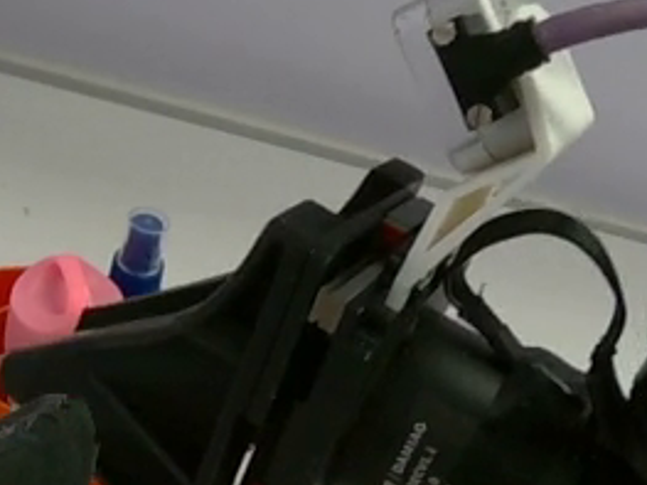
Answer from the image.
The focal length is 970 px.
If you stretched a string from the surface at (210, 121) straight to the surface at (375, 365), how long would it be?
about 55.2 centimeters
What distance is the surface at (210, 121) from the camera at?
about 74.1 centimeters
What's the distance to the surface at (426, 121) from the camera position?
about 76.8 centimeters
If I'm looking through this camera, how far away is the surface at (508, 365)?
about 22.3 centimeters
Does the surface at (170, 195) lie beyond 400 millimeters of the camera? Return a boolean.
true
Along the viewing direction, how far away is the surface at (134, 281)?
about 40.9 centimeters
